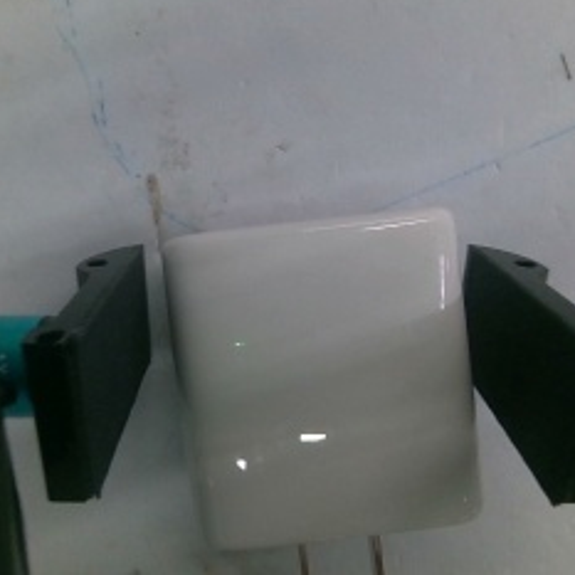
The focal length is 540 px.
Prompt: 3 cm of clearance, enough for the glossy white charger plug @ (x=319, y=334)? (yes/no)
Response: no

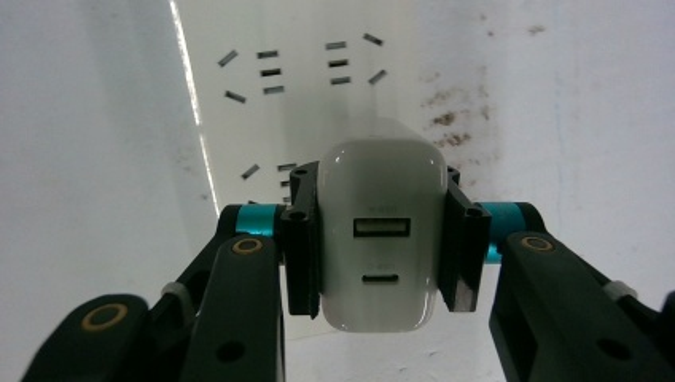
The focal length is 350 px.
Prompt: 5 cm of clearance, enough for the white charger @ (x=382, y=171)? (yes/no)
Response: yes

